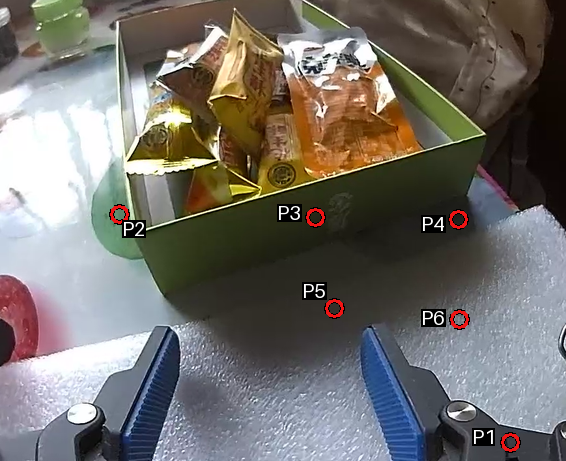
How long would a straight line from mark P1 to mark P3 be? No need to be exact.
0.10 metres

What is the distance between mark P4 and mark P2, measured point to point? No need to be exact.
0.16 metres

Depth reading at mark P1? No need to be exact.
0.07 metres

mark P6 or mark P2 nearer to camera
mark P6

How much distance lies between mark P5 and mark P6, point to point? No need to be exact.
0.05 metres

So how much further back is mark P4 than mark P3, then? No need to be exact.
0.02 metres

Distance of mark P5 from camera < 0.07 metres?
nope

